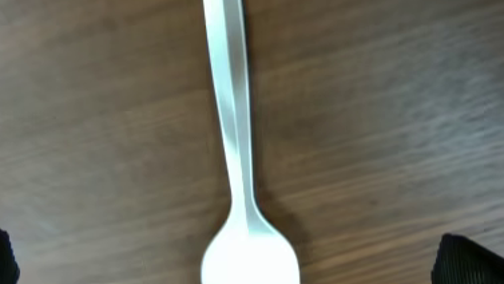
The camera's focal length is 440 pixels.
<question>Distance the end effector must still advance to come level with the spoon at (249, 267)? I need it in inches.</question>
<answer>Around 2.1 inches.</answer>
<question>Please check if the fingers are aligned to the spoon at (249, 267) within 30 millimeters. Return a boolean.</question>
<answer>False</answer>
